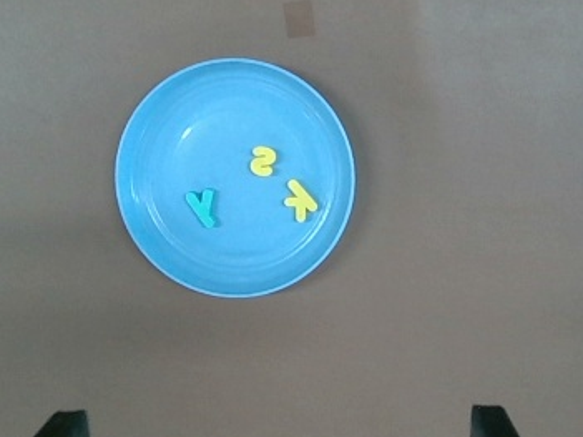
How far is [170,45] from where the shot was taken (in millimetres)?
542

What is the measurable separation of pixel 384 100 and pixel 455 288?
174mm

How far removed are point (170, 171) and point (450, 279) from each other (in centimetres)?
25.8

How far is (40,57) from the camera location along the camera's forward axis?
55.1 centimetres

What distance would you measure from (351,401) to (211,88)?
0.981 feet

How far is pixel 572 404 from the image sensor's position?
1.859 ft

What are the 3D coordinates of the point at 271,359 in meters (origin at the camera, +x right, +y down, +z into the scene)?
(-0.017, 0.124, 0.580)

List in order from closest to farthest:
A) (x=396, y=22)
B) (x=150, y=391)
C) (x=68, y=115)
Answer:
(x=396, y=22) < (x=68, y=115) < (x=150, y=391)

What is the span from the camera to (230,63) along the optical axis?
51.8 centimetres

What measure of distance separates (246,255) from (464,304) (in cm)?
19.4

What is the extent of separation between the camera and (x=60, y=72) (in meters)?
0.552

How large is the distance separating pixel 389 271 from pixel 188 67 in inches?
9.50

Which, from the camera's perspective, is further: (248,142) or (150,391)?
(150,391)

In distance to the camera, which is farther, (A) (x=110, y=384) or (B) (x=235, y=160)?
(A) (x=110, y=384)

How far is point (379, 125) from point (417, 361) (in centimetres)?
21.0

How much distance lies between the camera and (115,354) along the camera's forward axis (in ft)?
1.937

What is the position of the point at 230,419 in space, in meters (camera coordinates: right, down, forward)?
(-0.054, 0.179, 0.592)

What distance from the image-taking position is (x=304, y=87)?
0.517 meters

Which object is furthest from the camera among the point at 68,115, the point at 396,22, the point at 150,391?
the point at 150,391

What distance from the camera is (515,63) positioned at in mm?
522

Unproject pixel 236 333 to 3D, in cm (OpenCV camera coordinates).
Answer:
(-4.8, 10.0, 57.8)

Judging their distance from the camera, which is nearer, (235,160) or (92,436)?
(235,160)

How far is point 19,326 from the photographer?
0.593 metres
